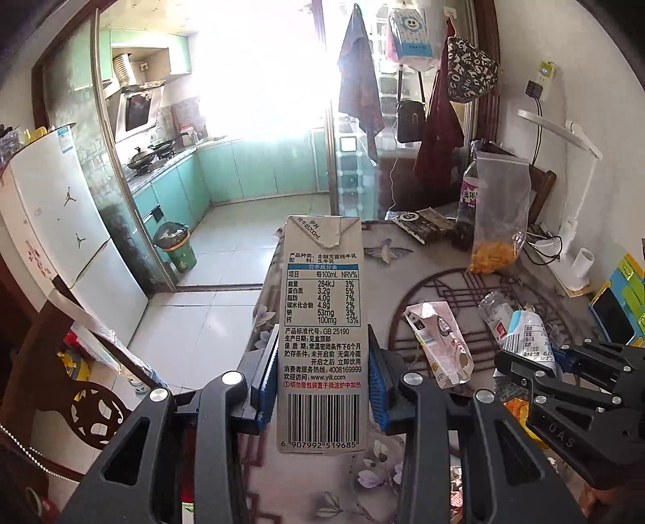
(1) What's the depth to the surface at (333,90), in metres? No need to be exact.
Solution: Roughly 0.82 m.
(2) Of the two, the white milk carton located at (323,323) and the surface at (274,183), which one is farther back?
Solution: The surface at (274,183).
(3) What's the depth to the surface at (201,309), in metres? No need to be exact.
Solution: Roughly 1.48 m.
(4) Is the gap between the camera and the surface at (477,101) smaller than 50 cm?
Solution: No.
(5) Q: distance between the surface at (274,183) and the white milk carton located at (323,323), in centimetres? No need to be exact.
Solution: Roughly 264 cm.
